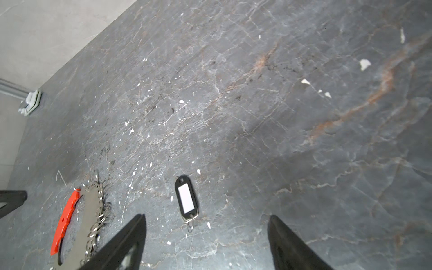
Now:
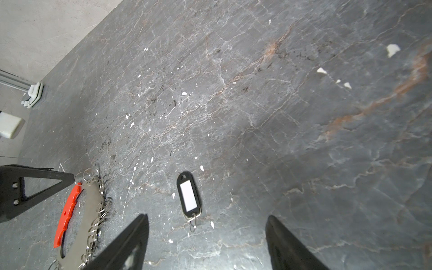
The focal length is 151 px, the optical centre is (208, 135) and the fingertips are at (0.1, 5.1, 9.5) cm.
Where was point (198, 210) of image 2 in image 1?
[195, 211]
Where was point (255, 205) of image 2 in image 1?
[248, 205]
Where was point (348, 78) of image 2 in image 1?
[328, 89]
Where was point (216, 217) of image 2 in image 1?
[212, 217]
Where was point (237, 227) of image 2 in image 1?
[232, 226]
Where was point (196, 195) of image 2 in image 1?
[194, 197]
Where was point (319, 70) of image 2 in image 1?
[303, 81]
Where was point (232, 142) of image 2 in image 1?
[226, 146]
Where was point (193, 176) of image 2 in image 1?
[190, 180]
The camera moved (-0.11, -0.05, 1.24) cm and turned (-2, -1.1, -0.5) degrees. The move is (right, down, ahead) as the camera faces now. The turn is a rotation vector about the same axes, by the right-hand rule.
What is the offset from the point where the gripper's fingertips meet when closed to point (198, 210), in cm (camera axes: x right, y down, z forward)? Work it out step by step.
In image 1: (195, 211)
Lens distortion: small
Corrected for the turn = (195, 211) rotated by (2, 1.1, 0.5) degrees = (197, 204)
Disparity in y = 204 − 210 = -6 px, too small to triangulate
Depth by eye ≈ 16.7 cm
Right of the camera ≈ -1.1 cm
Down from the camera ≈ 7.7 cm
Offset = (right, down, depth) − fingertips = (-1.1, 7.7, 16.7) − (0.1, 5.1, 9.5) = (-1.2, 2.6, 7.2) cm
Between the fingers? no
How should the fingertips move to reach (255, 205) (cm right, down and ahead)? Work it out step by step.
In image 1: (248, 205)
Lens distortion: small
Corrected for the turn = (248, 205) rotated by (2, 1.1, 0.5) degrees = (250, 199)
Disparity in y = 199 − 205 = -6 px, too small to triangulate
Depth by eye ≈ 14.5 cm
Right of the camera ≈ 4.5 cm
Down from the camera ≈ 6.3 cm
Offset = (right, down, depth) − fingertips = (4.5, 6.3, 14.5) − (0.1, 5.1, 9.5) = (4.4, 1.2, 5.0) cm
Between the fingers? no
